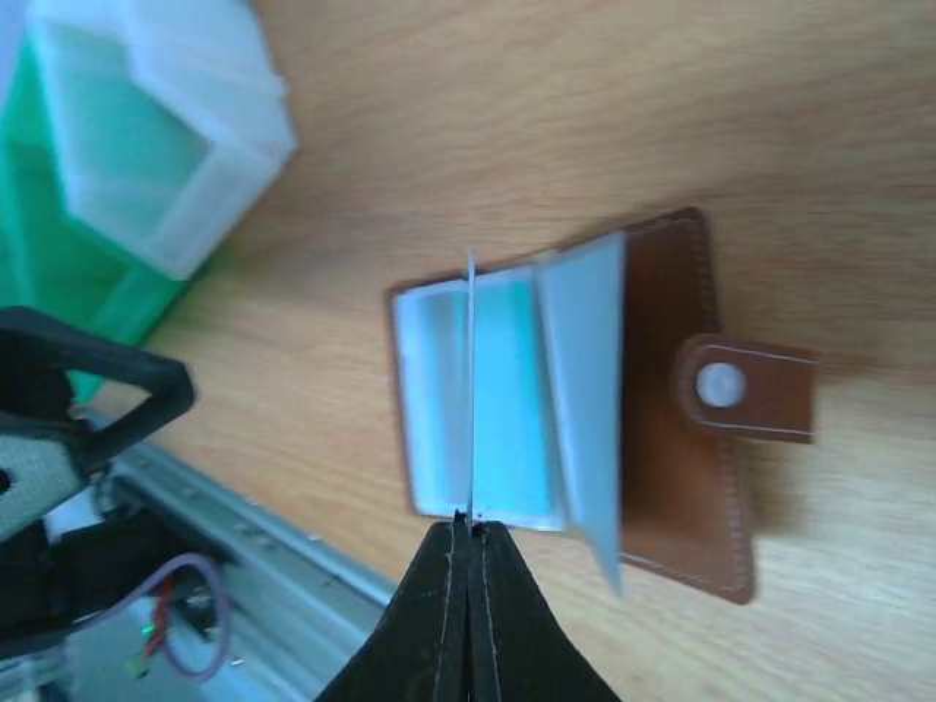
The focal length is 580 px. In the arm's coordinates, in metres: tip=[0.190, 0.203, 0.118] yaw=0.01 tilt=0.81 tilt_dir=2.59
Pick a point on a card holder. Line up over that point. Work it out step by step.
Card holder: at (616, 395)
Going straight down, the gripper lands at: (688, 450)
Gap right in the image ≈ -0.024 m
Gap up in the image ≈ 0.013 m
Image right, in the arm's axes = (cos(yaw), sin(yaw)) = (cos(0.01), sin(0.01)) = (1.000, 0.010)
Image up, in the arm's axes = (-sin(yaw), cos(yaw)) = (-0.010, 1.000)
Move = gap right × image right + gap up × image up = -0.024 × (1.000, 0.010) + 0.013 × (-0.010, 1.000) = (-0.024, 0.013) m
Target = tip + move = (0.190, 0.203) + (-0.024, 0.013) = (0.166, 0.216) m
Distance to move = √((-0.024)² + 0.013²) = 0.027 m
Lined up before moving (within 0.02 m)? 0.027 ≥ 0.02, so no
